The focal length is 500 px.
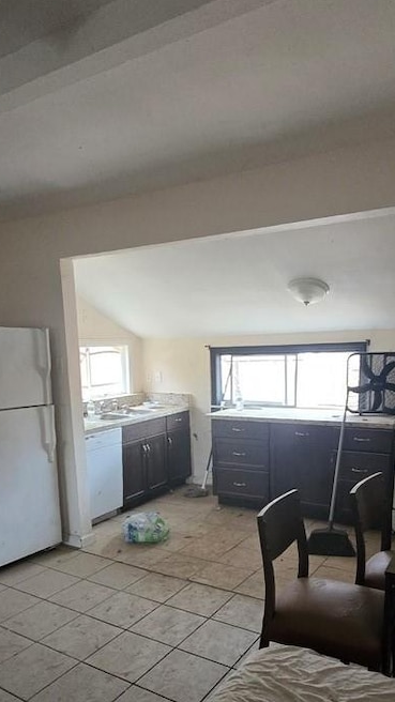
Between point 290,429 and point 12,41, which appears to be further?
point 290,429

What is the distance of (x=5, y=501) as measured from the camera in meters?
3.23

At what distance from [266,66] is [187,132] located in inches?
22.7

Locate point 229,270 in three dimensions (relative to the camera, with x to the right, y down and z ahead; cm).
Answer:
(25, -59, 402)

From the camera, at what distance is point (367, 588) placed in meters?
1.95

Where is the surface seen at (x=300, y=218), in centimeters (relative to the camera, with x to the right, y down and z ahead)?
(52, -64, 268)

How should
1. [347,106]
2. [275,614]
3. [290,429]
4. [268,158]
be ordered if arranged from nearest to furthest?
[275,614] < [347,106] < [268,158] < [290,429]

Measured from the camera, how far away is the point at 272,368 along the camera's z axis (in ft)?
16.3

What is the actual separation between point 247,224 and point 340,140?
595 mm

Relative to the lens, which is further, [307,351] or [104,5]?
[307,351]

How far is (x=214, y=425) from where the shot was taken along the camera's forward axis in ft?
15.3

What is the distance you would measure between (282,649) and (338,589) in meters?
0.51

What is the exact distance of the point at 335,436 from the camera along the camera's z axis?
4037 mm

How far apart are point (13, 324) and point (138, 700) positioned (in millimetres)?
2822

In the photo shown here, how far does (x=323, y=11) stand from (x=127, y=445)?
11.6ft

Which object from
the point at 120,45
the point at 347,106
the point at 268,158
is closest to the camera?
the point at 120,45

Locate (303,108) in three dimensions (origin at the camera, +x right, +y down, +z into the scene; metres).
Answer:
(0.43, -0.95, 2.21)

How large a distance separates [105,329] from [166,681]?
3701 mm

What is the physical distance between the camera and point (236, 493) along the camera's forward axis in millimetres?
4492

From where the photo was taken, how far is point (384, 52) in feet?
5.98

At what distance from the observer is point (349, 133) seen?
2437 millimetres

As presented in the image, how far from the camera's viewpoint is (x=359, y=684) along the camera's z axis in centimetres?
132

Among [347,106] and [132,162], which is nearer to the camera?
[347,106]
